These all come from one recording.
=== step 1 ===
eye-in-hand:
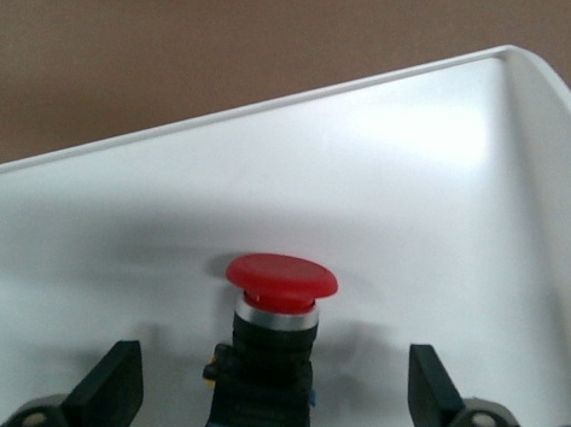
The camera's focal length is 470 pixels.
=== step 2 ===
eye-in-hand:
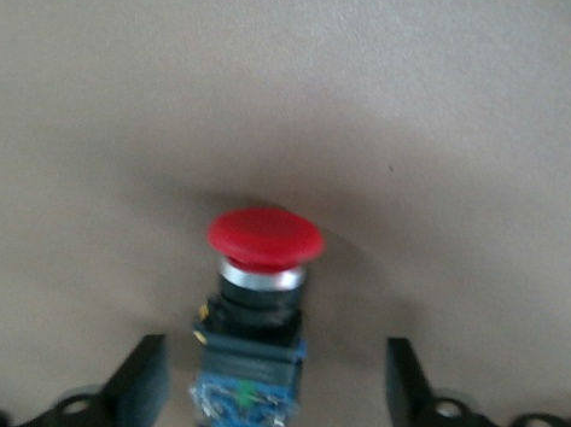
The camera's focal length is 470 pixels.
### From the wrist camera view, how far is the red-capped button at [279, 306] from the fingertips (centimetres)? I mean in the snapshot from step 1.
1.8 centimeters

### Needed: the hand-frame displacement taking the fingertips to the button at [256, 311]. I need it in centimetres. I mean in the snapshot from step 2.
left: 0.8 centimeters; up: 1.8 centimeters; back: 0.2 centimeters

